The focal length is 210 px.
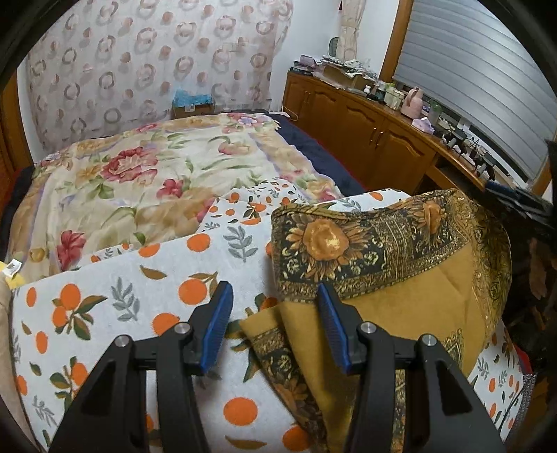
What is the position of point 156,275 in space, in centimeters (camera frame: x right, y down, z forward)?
(-9.3, 3.4, 14.5)

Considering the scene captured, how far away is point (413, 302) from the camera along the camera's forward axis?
0.131m

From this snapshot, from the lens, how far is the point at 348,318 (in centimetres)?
8.2

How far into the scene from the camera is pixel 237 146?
0.859 m

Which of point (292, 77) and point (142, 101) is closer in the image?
point (142, 101)

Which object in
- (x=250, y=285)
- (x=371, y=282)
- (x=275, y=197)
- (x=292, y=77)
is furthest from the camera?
(x=292, y=77)

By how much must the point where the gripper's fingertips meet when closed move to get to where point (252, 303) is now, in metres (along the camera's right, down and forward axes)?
(-0.017, 0.017, 0.017)

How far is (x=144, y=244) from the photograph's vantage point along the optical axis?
18.24 inches

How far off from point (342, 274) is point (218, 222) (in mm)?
360

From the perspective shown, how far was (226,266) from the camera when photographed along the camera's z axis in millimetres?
164

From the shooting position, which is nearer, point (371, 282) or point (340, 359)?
point (340, 359)

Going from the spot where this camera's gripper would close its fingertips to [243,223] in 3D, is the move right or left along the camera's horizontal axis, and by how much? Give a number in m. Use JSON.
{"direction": "left", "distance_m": 0.030}

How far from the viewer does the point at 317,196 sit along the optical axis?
699 mm

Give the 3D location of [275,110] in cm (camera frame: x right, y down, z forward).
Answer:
(-1.3, -121.7, 191.3)

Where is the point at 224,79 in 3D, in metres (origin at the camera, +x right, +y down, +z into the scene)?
(-0.439, -1.285, 1.445)

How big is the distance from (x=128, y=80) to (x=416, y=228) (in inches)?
75.51

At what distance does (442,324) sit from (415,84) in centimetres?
184.0

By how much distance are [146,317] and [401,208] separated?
21.8 centimetres

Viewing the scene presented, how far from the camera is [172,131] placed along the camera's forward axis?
34.76 inches

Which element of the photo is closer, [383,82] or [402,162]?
[402,162]

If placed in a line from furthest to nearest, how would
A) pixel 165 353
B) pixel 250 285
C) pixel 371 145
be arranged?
pixel 371 145, pixel 250 285, pixel 165 353

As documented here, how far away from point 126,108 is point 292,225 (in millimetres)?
1876

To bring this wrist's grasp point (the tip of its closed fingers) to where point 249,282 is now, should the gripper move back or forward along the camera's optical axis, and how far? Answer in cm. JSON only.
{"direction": "forward", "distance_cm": 2.8}

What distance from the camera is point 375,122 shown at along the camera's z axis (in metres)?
1.127

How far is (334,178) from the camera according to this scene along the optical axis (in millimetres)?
798

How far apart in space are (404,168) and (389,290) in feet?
3.987

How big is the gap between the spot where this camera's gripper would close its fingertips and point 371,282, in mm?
65
